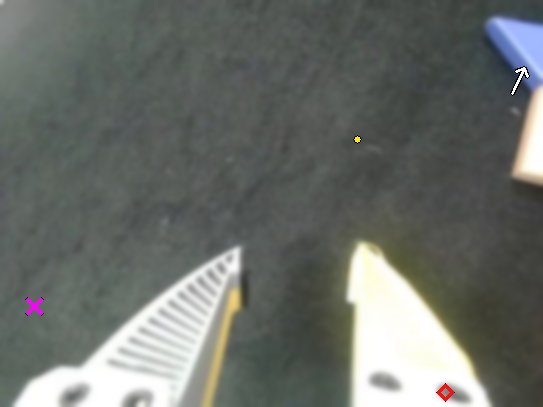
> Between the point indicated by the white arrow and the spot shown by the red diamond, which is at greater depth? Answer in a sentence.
The point indicated by the white arrow is the more distant one.
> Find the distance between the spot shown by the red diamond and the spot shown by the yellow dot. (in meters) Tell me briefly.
Somewhere around 0.102 meters.
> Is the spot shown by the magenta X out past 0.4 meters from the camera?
No.
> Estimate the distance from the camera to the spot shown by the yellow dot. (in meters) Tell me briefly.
0.155 meters, roughly.
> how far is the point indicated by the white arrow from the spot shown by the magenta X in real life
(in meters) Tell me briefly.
Somewhere around 0.216 meters.
